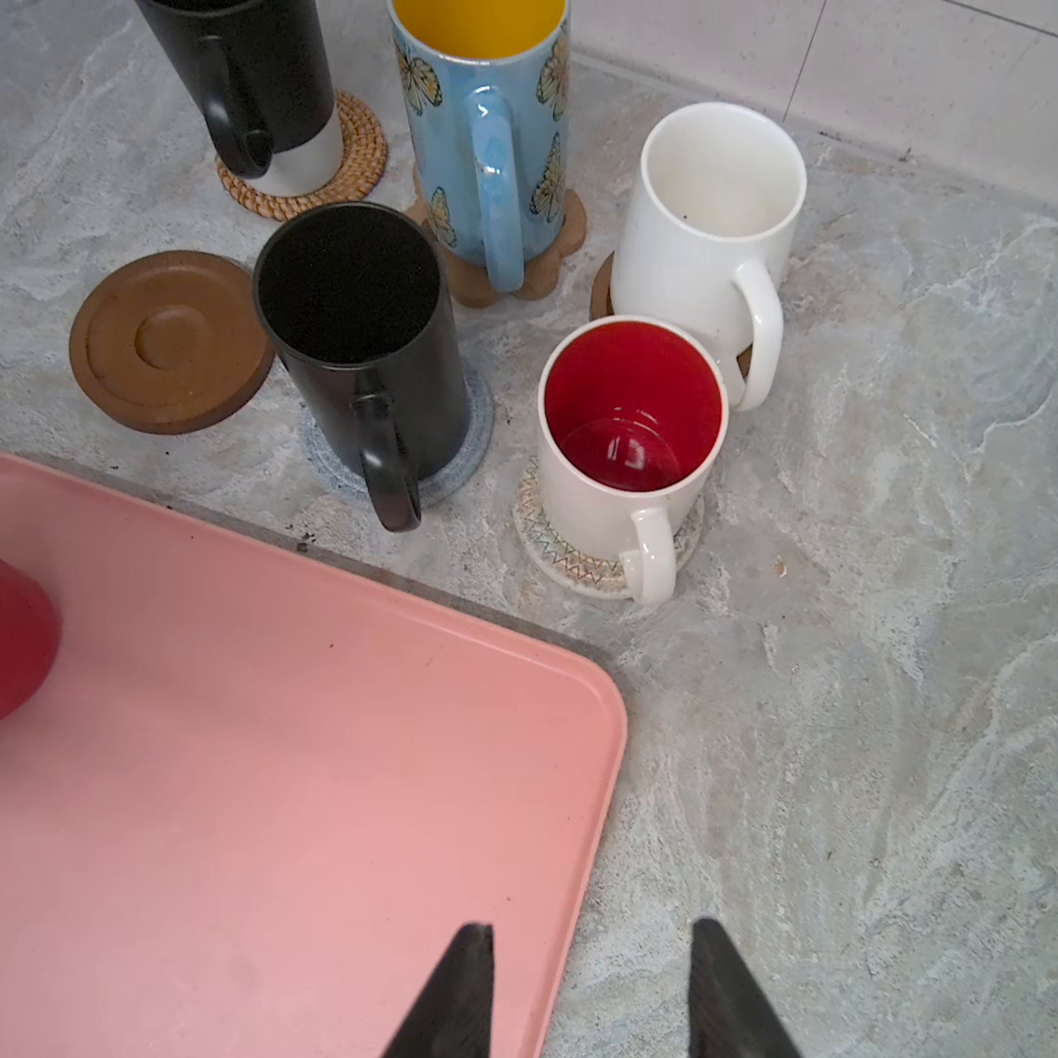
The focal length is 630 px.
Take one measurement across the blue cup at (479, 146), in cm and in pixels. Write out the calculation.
Real span ≈ 7.9 cm
Endpoints: (413, 146), (566, 146)
Span in pixels = 566 - 413 = 153 px
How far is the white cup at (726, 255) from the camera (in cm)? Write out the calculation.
Real span ≈ 8.3 cm
Endpoints: (622, 239), (786, 265)
Span in pixels = √((786 - 622)² + (265 - 239)²) = 166 px
Depth = focal length · real span / span in pixels = 630 · 8.3 / 166 = 31.5 cm
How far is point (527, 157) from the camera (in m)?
0.324
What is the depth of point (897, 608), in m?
0.350
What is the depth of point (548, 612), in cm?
33.9
